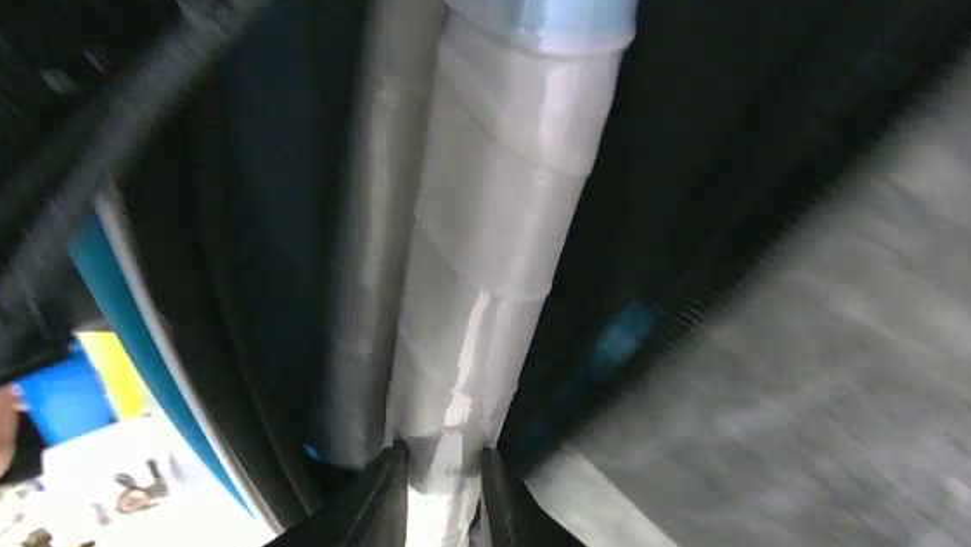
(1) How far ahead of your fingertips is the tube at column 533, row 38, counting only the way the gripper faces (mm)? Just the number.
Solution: 11
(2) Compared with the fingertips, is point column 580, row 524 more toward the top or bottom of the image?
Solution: bottom
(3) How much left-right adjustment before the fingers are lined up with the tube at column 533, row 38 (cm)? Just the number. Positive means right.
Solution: +1.4
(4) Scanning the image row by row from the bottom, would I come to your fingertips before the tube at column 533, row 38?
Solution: yes
